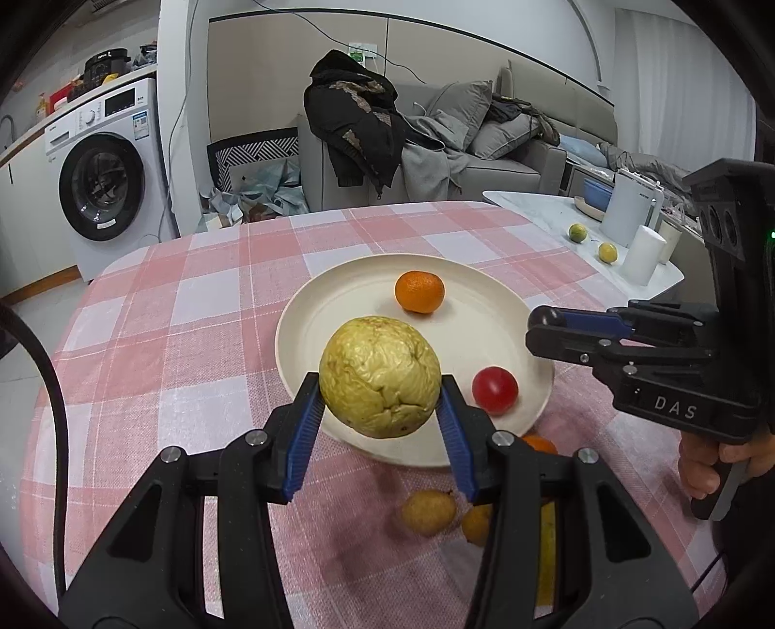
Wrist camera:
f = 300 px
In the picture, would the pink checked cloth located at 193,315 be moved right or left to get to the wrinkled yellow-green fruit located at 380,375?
right

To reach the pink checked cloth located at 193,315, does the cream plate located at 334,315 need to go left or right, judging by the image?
left

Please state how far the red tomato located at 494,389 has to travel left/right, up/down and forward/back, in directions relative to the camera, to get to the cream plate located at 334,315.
left by 4.1 inches, up by 1.6 inches, forward by 2.9 inches

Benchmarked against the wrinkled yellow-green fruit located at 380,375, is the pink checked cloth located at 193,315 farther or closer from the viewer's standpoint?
farther

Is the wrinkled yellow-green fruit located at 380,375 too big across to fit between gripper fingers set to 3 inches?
no

